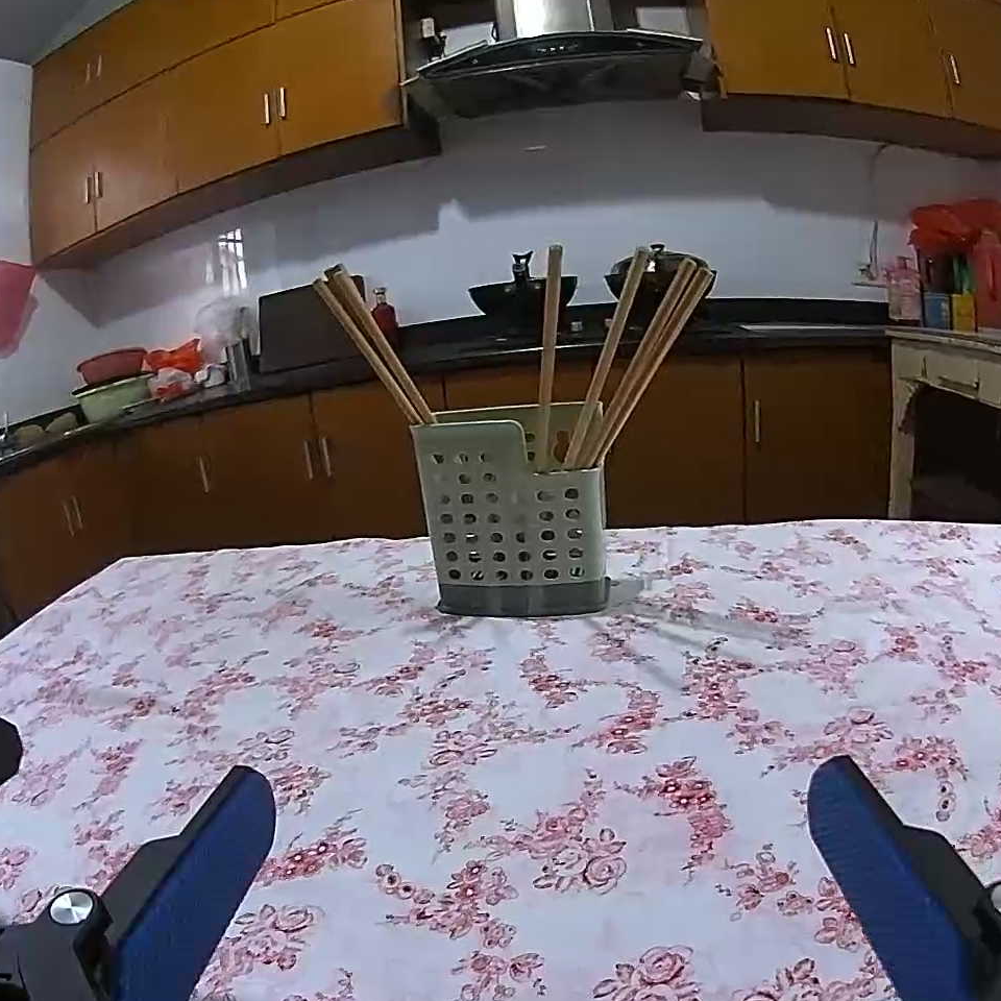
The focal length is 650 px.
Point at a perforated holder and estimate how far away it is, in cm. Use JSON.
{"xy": [518, 533], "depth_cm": 45.0}
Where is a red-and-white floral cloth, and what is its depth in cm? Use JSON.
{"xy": [541, 914], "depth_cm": 22.8}
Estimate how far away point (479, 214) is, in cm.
190.3
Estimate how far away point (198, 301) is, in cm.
209.7
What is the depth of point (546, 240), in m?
1.918
